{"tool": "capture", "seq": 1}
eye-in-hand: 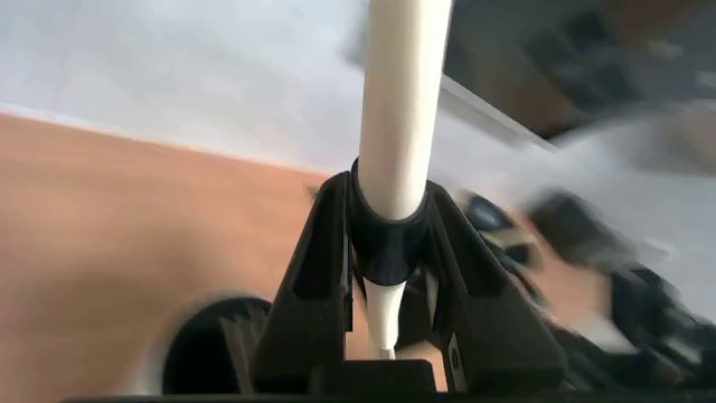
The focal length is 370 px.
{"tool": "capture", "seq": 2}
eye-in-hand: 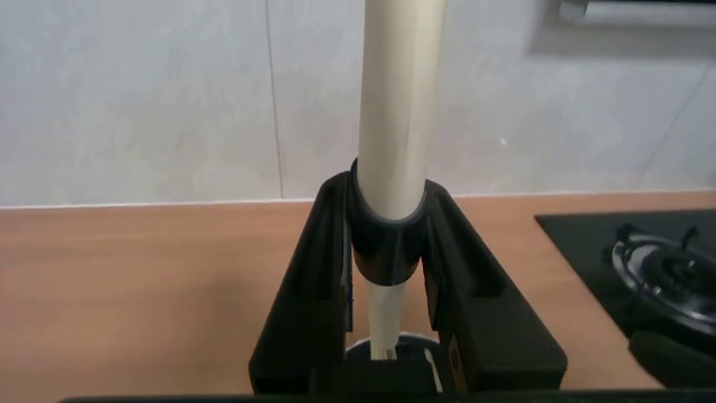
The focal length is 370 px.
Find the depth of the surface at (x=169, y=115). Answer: 20.8 inches
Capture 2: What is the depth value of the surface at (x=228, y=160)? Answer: 22.8 inches
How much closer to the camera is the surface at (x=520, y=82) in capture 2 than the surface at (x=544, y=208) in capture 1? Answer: 37.1 inches
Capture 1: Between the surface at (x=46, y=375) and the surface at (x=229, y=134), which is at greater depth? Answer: the surface at (x=229, y=134)
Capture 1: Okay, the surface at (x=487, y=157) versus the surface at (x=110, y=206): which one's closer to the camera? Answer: the surface at (x=110, y=206)
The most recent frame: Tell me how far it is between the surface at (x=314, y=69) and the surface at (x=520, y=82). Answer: 12.1 inches
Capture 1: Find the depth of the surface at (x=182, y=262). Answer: 21.3 inches
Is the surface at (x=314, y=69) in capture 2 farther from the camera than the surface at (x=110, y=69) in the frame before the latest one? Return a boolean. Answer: false
